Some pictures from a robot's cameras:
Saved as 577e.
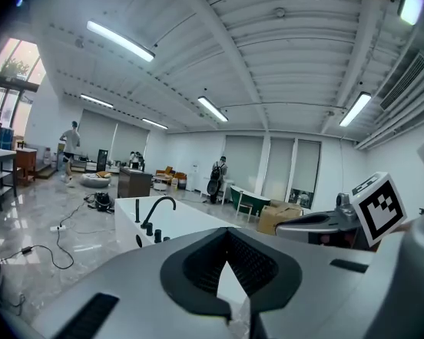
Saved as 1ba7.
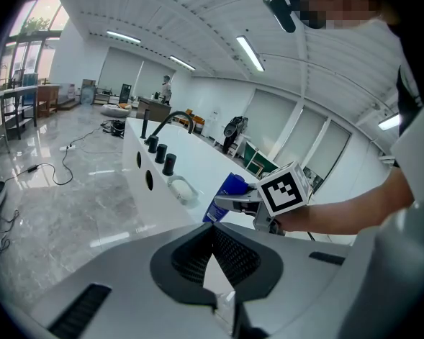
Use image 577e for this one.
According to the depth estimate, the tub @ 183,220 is 3.5 ft from the camera.
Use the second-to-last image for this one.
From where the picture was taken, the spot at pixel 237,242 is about 0.3 ft away.
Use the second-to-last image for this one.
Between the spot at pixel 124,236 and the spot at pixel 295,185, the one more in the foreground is the spot at pixel 124,236.
